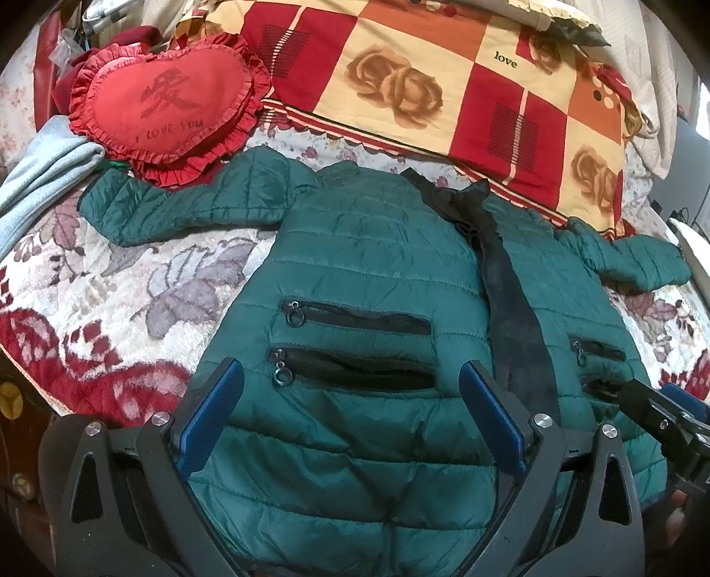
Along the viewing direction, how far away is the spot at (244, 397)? about 5.9 in
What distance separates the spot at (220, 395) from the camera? about 3.4 in
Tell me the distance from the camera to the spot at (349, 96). about 16.6 in
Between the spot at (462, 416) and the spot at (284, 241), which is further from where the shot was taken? the spot at (284, 241)
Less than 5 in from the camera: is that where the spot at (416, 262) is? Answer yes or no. no
